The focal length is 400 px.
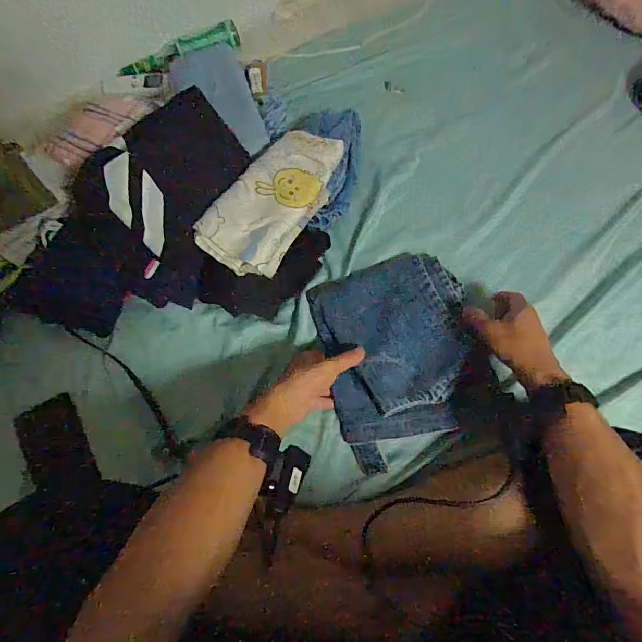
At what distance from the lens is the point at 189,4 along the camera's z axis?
87.3cm

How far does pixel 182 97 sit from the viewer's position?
20.31 inches

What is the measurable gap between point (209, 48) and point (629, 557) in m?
1.022

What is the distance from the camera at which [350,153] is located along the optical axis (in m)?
0.650

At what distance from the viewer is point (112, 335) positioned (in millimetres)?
578

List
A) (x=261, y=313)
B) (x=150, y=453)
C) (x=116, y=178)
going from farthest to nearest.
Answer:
(x=261, y=313) → (x=150, y=453) → (x=116, y=178)

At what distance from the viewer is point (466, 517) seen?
1.405 feet

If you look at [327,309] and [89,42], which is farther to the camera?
[89,42]

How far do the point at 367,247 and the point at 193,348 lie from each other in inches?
11.96

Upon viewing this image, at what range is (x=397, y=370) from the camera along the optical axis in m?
0.534

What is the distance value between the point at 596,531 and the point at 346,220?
48.3cm

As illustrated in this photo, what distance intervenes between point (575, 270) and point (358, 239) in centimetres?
33.8

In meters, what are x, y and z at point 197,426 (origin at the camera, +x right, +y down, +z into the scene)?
(-0.165, 0.141, 0.539)

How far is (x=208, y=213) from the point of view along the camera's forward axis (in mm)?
519

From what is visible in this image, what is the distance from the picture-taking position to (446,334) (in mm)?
540

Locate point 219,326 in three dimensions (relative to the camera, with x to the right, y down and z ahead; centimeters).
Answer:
(-15.1, 0.8, 59.6)

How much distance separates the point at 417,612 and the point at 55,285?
598mm

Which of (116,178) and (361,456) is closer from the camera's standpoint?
(116,178)

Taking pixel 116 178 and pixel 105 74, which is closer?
pixel 116 178

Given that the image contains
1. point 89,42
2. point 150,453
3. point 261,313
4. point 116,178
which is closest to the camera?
point 116,178

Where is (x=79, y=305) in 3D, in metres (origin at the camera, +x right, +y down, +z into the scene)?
(-0.345, -0.023, 0.574)

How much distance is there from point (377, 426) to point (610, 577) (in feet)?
0.868

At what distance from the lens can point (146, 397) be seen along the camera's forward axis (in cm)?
55.7
